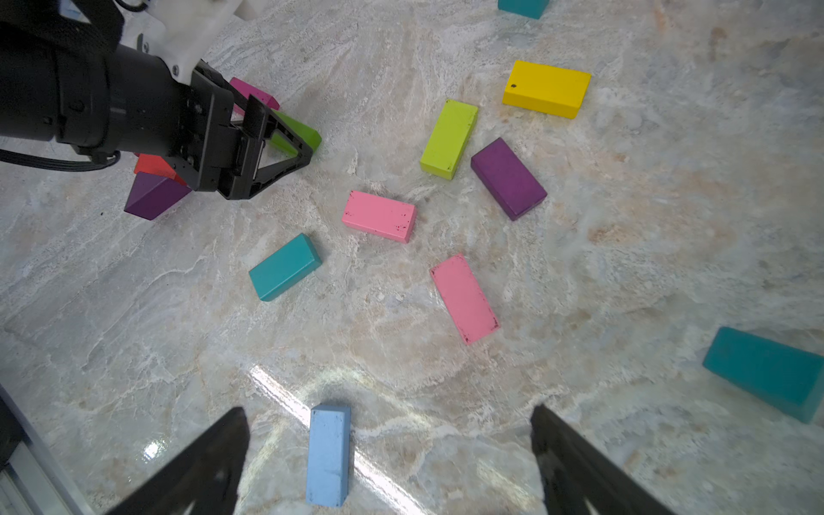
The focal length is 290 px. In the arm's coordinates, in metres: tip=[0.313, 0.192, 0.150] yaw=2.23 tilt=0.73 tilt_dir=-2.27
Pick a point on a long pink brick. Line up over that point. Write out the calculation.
Long pink brick: at (465, 299)
Going straight down, the gripper lands at: (428, 371)
Gap right in the picture: about 0.030 m
Gap up in the picture: about 0.052 m
Picture right, in the arm's axes = (cos(yaw), sin(yaw)) = (cos(2.23), sin(2.23)) = (-0.612, 0.790)
Picture up, in the arm's axes = (-sin(yaw), cos(yaw)) = (-0.790, -0.612)
Move = gap right * picture right + gap up * picture up = 0.030 * (-0.612, 0.790) + 0.052 * (-0.790, -0.612) = (-0.059, -0.008) m
New position = tip + move = (0.313, 0.192) + (-0.059, -0.008) = (0.254, 0.184) m
Length of the move = sqrt((-0.059)^2 + (-0.008)^2) = 0.060 m
Lined up already (within 0.02 m)? 0.060 >= 0.02, so no
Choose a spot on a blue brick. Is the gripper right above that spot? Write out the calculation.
Blue brick: at (327, 471)
Going straight down, the gripper lands at: (428, 371)
Gap right in the picture: about -0.074 m
Gap up in the picture: about -0.065 m
Picture right, in the arm's axes = (cos(yaw), sin(yaw)) = (cos(2.23), sin(2.23)) = (-0.612, 0.790)
Picture up, in the arm's axes = (-sin(yaw), cos(yaw)) = (-0.790, -0.612)
Move = gap right * picture right + gap up * picture up = -0.074 * (-0.612, 0.790) + (-0.065) * (-0.790, -0.612) = (0.097, -0.019) m
New position = tip + move = (0.313, 0.192) + (0.097, -0.019) = (0.410, 0.173) m
Length of the move = sqrt(0.097^2 + (-0.019)^2) = 0.099 m
Lined up (within 0.02 m)? 0.099 >= 0.02, so no
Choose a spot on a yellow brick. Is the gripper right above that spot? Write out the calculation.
Yellow brick: at (545, 88)
Going straight down, the gripper lands at: (428, 371)
Gap right in the picture: about 0.102 m
Gap up in the picture: about 0.212 m
Picture right, in the arm's axes = (cos(yaw), sin(yaw)) = (cos(2.23), sin(2.23)) = (-0.612, 0.790)
Picture up, in the arm's axes = (-sin(yaw), cos(yaw)) = (-0.790, -0.612)
Move = gap right * picture right + gap up * picture up = 0.102 * (-0.612, 0.790) + 0.212 * (-0.790, -0.612) = (-0.230, -0.049) m
New position = tip + move = (0.313, 0.192) + (-0.230, -0.049) = (0.083, 0.143) m
Length of the move = sqrt((-0.230)^2 + (-0.049)^2) = 0.235 m
Lined up (within 0.02 m)? 0.235 >= 0.02, so no
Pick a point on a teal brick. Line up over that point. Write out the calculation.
Teal brick: at (296, 260)
Going straight down, the gripper lands at: (428, 371)
Gap right in the picture: about -0.113 m
Gap up in the picture: about 0.085 m
Picture right, in the arm's axes = (cos(yaw), sin(yaw)) = (cos(2.23), sin(2.23)) = (-0.612, 0.790)
Picture up, in the arm's axes = (-sin(yaw), cos(yaw)) = (-0.790, -0.612)
Move = gap right * picture right + gap up * picture up = -0.113 * (-0.612, 0.790) + 0.085 * (-0.790, -0.612) = (0.002, -0.141) m
New position = tip + move = (0.313, 0.192) + (0.002, -0.141) = (0.315, 0.051) m
Length of the move = sqrt(0.002^2 + (-0.141)^2) = 0.141 m
Lined up already (within 0.02 m)? 0.141 >= 0.02, so no
